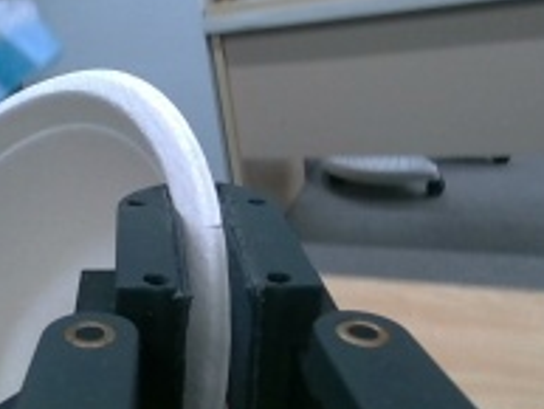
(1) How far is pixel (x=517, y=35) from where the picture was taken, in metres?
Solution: About 1.410 m.
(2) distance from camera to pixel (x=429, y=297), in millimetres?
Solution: About 520 mm.
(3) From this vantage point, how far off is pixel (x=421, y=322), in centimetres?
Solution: About 49.1 cm.
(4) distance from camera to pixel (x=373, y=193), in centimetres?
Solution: About 219.4 cm.
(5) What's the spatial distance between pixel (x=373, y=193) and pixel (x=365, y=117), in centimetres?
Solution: About 64.8 cm.
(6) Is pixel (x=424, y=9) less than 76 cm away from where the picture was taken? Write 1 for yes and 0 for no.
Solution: 0
